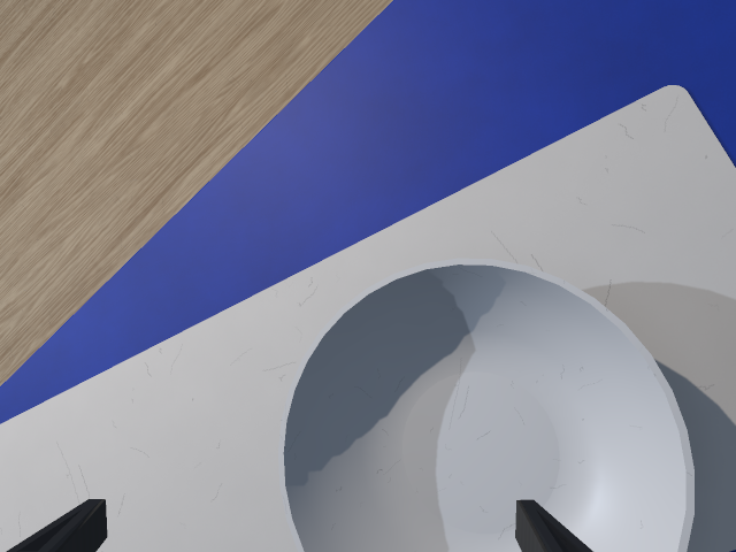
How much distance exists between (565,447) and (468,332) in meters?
0.07

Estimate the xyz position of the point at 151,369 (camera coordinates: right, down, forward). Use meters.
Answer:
(-0.134, 0.058, 0.373)

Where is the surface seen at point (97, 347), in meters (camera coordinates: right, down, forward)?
(-0.176, 0.047, 0.392)

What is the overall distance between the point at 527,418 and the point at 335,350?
0.324ft

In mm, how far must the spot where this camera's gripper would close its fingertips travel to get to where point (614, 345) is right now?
180

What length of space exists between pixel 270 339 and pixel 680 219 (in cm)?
22.3

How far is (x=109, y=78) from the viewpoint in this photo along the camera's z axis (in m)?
1.36

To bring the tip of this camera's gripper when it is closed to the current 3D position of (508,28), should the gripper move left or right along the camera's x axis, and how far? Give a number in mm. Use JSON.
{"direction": "right", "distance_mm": 89}

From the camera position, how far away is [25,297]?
1343mm

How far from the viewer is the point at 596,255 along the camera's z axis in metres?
0.30

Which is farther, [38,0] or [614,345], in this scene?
[38,0]

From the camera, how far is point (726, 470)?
0.26 meters

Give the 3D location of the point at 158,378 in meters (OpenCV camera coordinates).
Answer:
(-0.129, 0.063, 0.371)

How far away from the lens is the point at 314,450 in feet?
0.98

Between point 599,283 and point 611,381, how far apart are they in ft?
0.17

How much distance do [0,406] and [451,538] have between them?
1.037 feet

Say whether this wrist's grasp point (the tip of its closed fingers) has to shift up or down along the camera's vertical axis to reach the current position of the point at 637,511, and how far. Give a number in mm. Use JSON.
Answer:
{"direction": "down", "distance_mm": 51}

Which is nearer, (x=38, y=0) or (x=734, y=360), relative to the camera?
(x=734, y=360)

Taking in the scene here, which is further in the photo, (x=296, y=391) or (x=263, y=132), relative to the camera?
(x=263, y=132)

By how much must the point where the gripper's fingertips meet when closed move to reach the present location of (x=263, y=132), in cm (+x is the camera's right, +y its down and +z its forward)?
(-5.3, -13.7, 25.5)

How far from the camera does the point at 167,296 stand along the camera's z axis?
380 mm

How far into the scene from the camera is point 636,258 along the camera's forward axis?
0.29m

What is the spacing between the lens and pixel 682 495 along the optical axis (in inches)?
9.18

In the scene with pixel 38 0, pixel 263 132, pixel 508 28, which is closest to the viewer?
pixel 508 28

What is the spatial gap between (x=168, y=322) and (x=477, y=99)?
228 mm

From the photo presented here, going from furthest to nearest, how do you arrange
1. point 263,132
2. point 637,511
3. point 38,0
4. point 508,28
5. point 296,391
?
point 38,0
point 263,132
point 508,28
point 296,391
point 637,511

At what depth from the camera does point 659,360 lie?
28.0 centimetres
